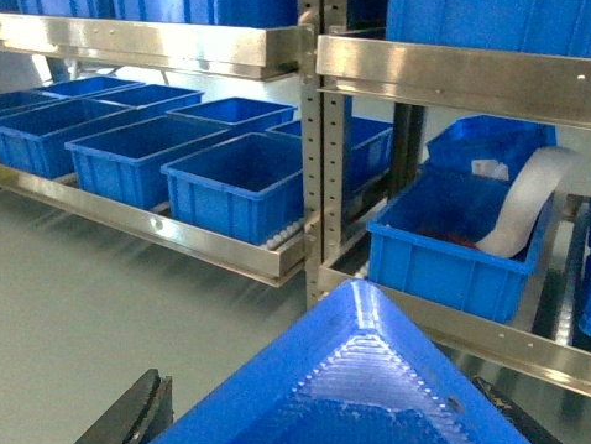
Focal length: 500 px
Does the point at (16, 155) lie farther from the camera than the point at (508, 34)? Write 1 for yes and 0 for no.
1
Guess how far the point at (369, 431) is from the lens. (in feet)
0.2 feet
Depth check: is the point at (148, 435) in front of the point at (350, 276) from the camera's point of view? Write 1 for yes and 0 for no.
1
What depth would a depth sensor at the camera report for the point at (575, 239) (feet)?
5.0 feet
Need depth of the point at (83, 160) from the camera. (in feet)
5.5 feet
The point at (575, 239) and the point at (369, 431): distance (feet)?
5.6 feet
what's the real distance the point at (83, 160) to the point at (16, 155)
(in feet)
1.4 feet
